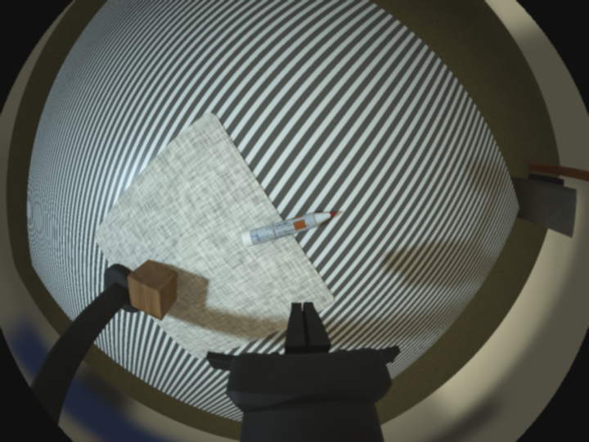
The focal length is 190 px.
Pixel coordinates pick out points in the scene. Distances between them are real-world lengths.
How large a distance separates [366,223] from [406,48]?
0.28 metres

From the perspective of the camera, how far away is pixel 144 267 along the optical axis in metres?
0.20

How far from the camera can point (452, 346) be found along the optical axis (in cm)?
150.8

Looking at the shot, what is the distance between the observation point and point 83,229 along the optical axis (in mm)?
203

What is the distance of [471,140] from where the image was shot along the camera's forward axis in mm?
214

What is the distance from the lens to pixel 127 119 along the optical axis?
174mm

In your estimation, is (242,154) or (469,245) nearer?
(242,154)

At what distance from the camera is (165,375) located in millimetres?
302

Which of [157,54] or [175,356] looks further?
[175,356]

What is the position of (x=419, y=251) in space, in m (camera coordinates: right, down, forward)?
(0.191, 0.047, 0.253)

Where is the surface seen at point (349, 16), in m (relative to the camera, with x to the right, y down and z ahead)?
(0.079, -0.292, 0.159)

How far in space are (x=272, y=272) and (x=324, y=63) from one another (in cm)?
27.3

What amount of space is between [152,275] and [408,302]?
39.8 cm

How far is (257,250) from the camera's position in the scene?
231mm

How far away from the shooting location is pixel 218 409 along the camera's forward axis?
354 mm

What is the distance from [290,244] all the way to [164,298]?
18.0 cm

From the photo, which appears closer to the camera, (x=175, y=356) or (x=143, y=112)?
(x=143, y=112)
